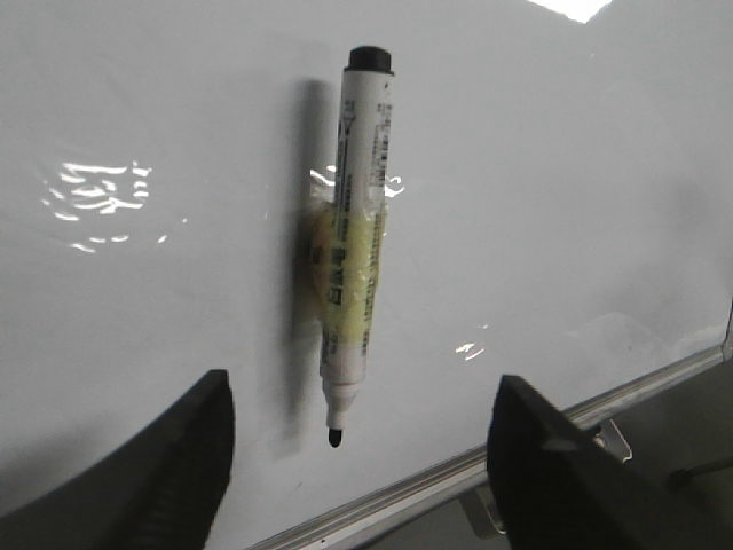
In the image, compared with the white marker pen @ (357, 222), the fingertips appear lower.
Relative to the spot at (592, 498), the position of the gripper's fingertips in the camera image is higher.
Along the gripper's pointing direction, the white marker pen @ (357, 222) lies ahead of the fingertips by 6.1 cm.
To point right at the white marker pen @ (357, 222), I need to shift 0.2 cm left and 2.2 cm up.
